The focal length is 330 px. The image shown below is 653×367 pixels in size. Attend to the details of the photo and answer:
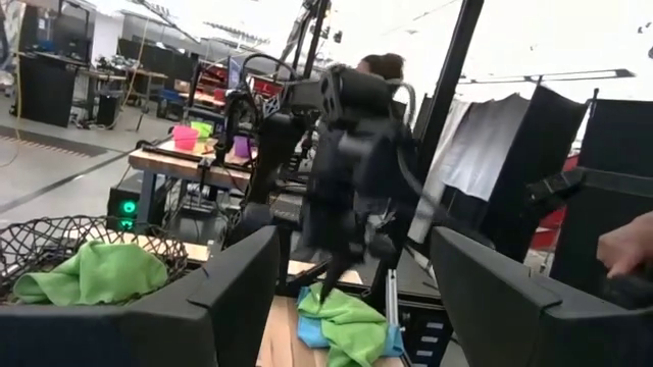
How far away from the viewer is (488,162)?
8.845 feet

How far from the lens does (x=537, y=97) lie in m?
2.023

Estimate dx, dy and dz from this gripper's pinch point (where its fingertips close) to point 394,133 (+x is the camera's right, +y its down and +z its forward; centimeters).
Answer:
(5.4, -7.1, 21.3)

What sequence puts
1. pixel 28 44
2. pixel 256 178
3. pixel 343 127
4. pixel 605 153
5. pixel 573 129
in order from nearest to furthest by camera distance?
pixel 343 127 < pixel 256 178 < pixel 605 153 < pixel 573 129 < pixel 28 44

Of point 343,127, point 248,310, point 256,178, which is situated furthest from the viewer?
point 256,178

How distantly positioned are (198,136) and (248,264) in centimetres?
221.2

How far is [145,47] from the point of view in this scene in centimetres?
492.5

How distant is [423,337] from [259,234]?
90.9cm

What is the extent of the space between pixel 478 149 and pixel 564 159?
0.868m

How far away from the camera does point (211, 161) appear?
177.5 centimetres

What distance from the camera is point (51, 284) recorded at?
548mm

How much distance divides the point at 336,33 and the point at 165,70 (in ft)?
8.790

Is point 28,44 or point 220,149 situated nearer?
point 220,149

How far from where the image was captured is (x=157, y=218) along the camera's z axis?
2.077 metres

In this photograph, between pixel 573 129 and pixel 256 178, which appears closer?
pixel 256 178

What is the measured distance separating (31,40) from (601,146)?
20.387 feet

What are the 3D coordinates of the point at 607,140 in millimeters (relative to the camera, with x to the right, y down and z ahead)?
(1426, -236, 1669)

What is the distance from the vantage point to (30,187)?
2.789 m

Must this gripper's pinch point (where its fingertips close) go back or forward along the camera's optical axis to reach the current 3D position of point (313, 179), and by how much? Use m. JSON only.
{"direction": "forward", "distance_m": 0.270}

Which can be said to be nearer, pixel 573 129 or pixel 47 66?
pixel 573 129

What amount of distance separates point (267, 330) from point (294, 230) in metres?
0.366

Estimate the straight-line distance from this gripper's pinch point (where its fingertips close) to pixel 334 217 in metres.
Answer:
0.243

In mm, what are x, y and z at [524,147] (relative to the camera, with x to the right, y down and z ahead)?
(1264, -251, 2112)

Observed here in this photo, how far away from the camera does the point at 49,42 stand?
4.445m

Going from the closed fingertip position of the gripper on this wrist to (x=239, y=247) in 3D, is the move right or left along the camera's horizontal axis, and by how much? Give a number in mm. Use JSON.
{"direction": "left", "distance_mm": 33}

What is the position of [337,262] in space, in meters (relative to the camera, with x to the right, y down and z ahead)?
(0.010, 0.091, 0.394)

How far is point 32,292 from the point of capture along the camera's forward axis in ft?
1.784
